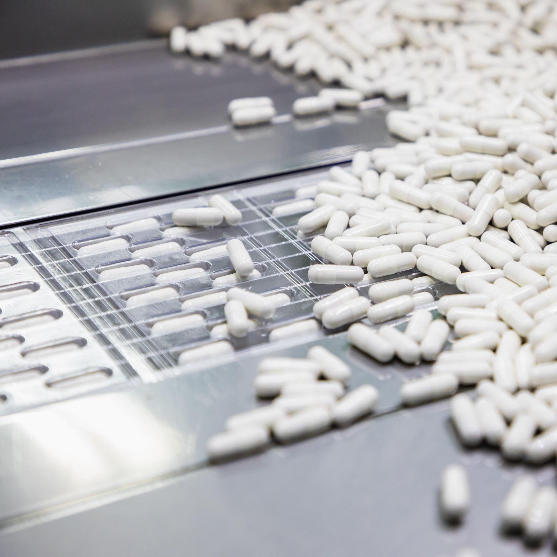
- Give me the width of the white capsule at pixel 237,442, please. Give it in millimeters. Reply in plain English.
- 8 mm or so.
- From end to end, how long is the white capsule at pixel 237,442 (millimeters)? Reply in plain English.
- I make the white capsule at pixel 237,442 about 19 mm.
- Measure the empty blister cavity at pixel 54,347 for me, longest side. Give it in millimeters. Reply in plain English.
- Looks like 23 mm.
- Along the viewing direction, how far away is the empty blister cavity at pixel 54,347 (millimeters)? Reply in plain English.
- Maybe 356 mm.
